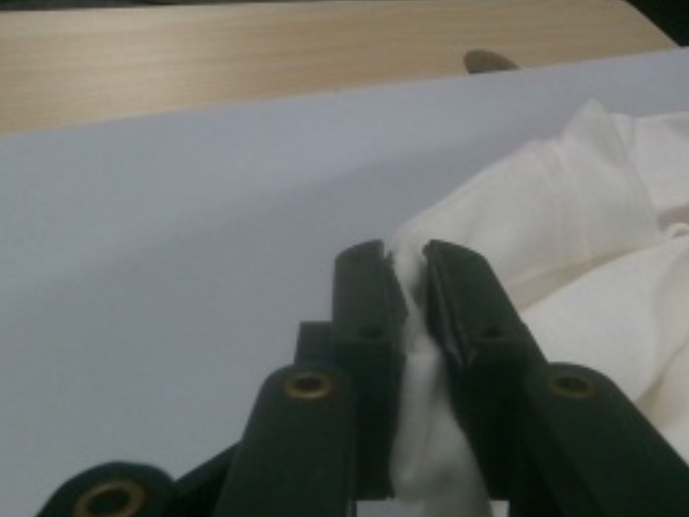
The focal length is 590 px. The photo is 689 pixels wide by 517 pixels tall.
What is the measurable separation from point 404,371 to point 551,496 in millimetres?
28

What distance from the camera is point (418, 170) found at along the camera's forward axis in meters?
0.278

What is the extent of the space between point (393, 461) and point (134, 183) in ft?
0.565

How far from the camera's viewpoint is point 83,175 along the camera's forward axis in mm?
217

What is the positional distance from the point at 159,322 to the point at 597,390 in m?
0.153

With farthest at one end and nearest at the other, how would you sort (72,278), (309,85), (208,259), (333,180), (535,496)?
(309,85) → (333,180) → (208,259) → (72,278) → (535,496)

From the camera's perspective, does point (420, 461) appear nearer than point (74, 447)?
Yes

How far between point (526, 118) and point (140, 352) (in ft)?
0.822

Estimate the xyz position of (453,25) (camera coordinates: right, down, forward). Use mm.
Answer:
(78, -167, 421)

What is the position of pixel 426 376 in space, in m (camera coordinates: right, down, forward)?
(0.012, 0.017, 0.087)

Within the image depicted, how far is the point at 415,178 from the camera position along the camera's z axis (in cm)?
27.4

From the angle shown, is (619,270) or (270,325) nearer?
(619,270)

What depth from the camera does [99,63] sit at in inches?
11.26

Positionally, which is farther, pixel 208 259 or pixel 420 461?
pixel 208 259

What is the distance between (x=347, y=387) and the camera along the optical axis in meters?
0.072

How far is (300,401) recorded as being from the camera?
0.227ft

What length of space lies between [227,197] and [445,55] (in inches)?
8.88

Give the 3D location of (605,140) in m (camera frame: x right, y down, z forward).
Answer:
(0.080, -0.036, 0.180)

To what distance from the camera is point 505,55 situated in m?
0.419

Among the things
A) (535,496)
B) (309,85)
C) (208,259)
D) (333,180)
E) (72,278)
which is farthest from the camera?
(309,85)

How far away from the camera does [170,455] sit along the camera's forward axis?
0.170m

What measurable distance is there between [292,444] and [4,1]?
1.471m

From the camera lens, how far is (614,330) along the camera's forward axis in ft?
0.509
